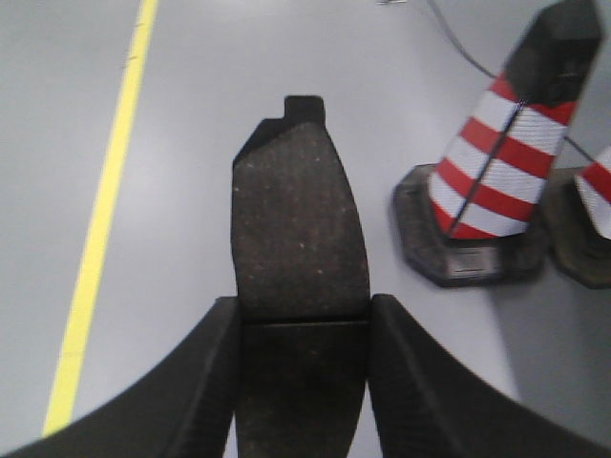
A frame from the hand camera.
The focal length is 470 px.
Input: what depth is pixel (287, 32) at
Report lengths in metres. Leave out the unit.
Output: 1.771
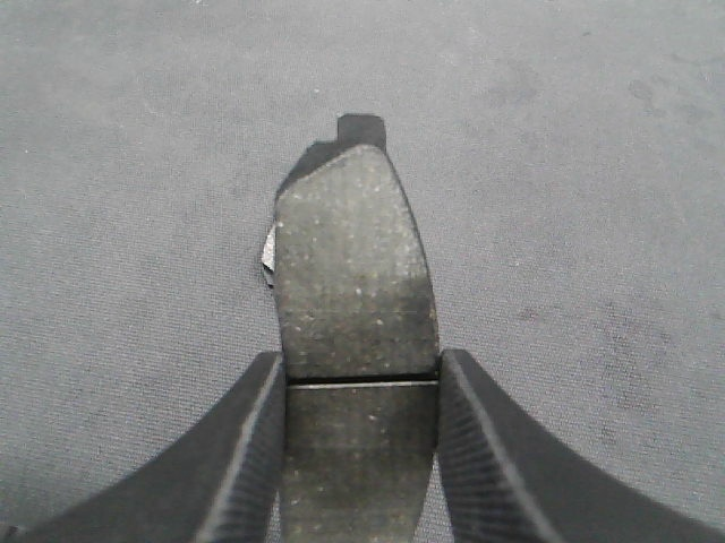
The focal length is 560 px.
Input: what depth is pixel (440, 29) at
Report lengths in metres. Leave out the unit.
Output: 0.523
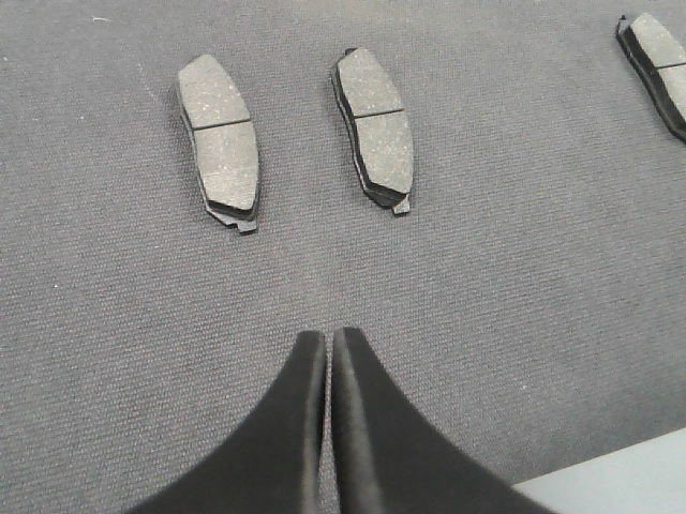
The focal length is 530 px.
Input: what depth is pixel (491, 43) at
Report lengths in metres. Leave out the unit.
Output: 0.361
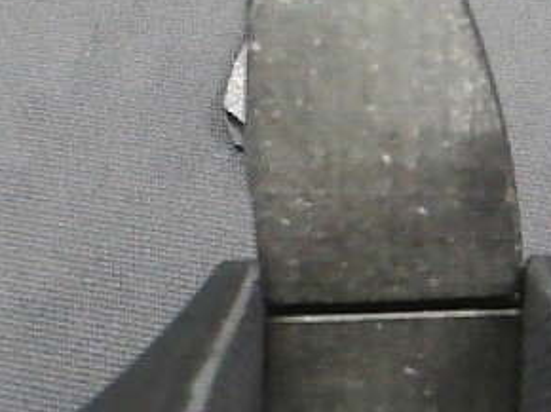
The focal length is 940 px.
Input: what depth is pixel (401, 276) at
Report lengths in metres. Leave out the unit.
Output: 0.119
